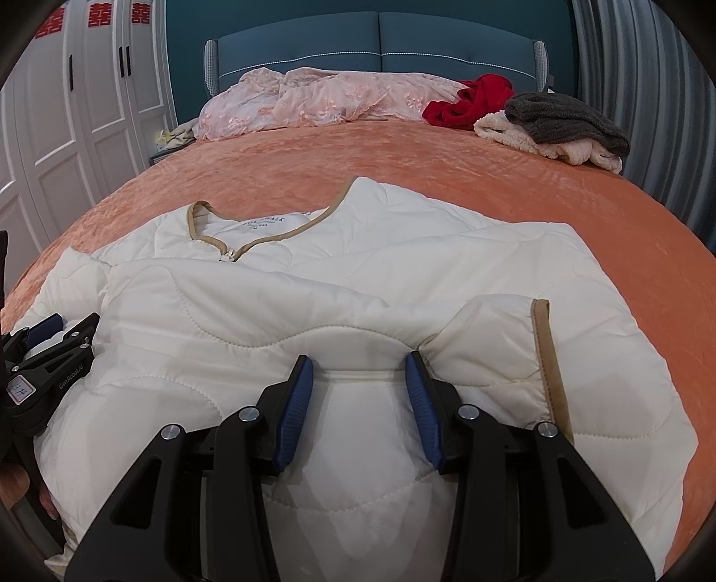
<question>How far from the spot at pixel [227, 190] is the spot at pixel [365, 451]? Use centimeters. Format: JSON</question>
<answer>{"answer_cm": 40.0}</answer>
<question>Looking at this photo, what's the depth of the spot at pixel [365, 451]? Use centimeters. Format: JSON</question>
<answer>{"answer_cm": 9.3}</answer>
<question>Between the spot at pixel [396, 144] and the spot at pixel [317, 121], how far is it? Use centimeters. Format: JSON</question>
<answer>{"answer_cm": 44.8}</answer>
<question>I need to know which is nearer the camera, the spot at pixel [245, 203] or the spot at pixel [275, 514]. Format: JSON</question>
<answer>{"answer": "spot at pixel [275, 514]"}</answer>
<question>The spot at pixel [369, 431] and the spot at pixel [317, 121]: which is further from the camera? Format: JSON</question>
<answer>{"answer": "spot at pixel [317, 121]"}</answer>
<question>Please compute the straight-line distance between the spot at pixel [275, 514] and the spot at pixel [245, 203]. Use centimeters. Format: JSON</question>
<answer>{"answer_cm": 32.4}</answer>
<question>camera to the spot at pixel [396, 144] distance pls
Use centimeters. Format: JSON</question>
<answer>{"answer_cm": 51.7}</answer>
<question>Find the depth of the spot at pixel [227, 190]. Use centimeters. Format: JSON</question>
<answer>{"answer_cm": 36.6}</answer>
